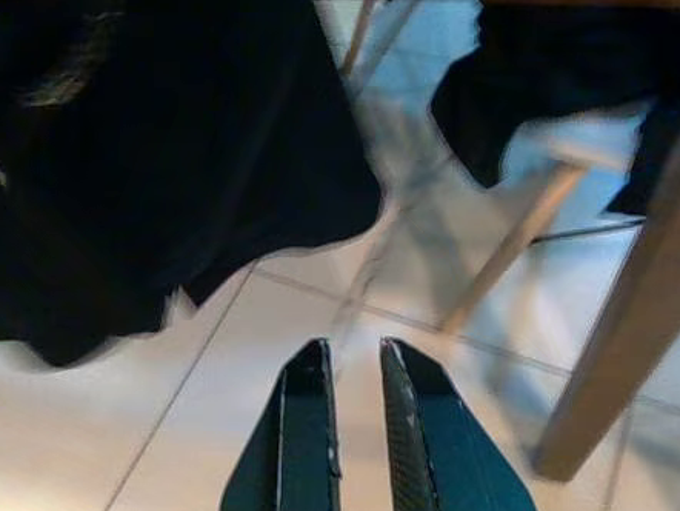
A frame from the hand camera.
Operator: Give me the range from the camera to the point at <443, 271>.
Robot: 93.4 centimetres.
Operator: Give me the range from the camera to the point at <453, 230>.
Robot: 97.2 centimetres.
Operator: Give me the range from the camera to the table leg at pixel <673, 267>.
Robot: 37.3 centimetres.
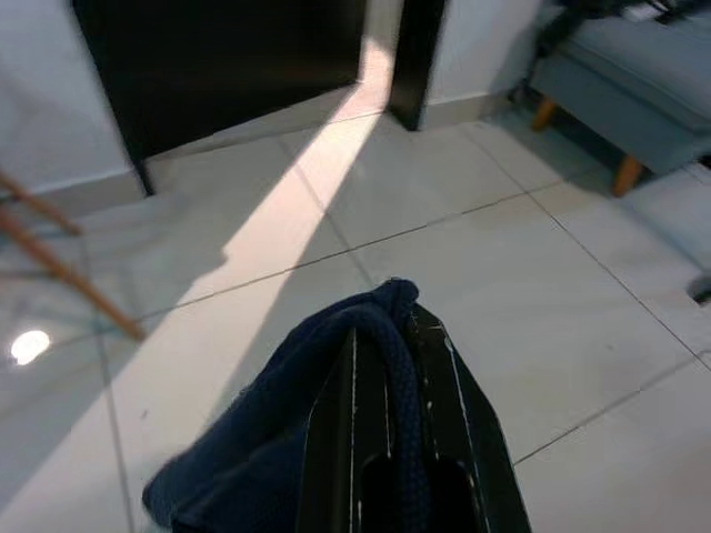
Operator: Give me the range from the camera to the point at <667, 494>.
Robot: 79.6 centimetres.
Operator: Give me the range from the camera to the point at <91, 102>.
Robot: 88.4 centimetres.
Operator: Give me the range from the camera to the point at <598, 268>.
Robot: 109.7 centimetres.
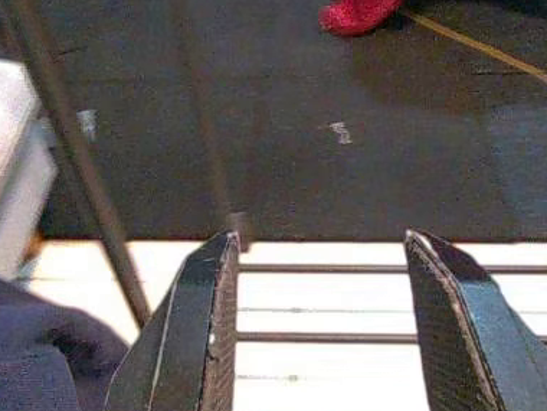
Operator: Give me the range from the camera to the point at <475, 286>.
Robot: 8.7 centimetres.
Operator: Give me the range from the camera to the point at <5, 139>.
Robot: 73.3 centimetres.
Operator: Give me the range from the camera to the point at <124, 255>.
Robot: 39.2 centimetres.
